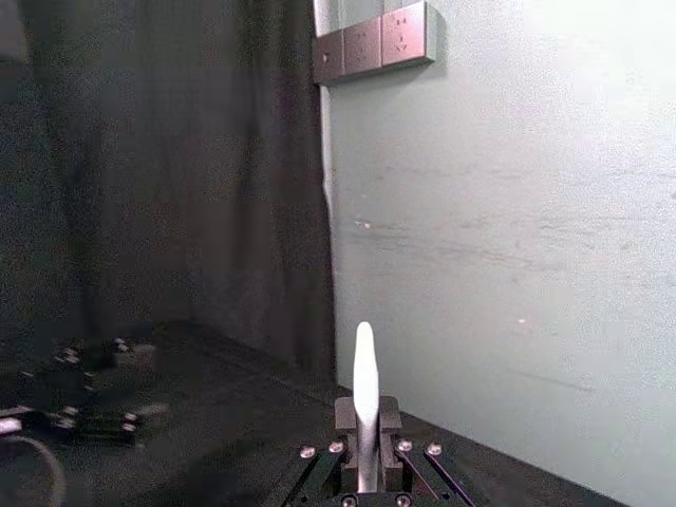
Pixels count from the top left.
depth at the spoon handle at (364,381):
0.149 meters
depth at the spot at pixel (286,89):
0.863 meters
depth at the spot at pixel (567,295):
0.642 meters
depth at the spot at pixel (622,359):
0.606 meters
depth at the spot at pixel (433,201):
0.770 meters
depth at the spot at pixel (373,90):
0.818 meters
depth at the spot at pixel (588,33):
0.571 meters
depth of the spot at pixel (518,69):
0.638 meters
